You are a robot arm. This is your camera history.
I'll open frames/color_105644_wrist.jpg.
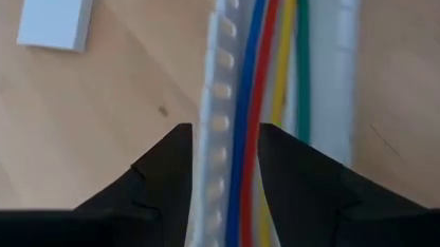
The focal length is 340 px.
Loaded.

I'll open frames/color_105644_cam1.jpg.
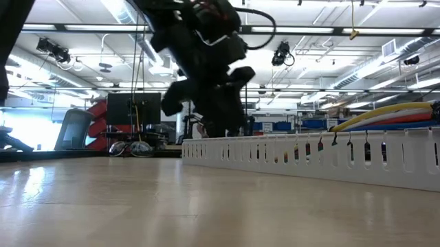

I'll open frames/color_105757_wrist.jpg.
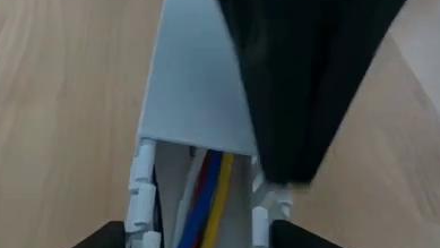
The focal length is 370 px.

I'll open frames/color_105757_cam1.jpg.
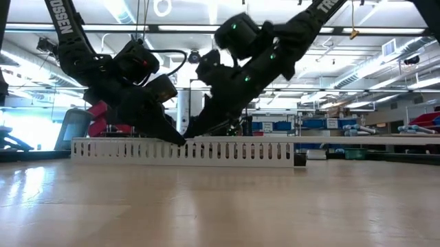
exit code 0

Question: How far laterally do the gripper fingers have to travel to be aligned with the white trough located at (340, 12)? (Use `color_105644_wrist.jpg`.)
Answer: right by 2.1 in

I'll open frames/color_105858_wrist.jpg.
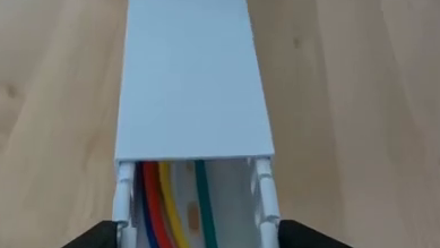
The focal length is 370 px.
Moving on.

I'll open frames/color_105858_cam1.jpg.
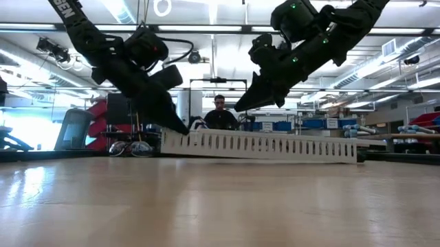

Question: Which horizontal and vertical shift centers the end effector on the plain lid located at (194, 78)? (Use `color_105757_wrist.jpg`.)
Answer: left by 0.1 in, up by 1.7 in

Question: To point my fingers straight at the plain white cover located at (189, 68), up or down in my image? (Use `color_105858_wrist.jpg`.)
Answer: up

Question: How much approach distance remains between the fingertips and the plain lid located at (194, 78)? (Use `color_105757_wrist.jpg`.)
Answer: 1.3 in

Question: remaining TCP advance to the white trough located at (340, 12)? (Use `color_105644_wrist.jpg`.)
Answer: 2.3 in

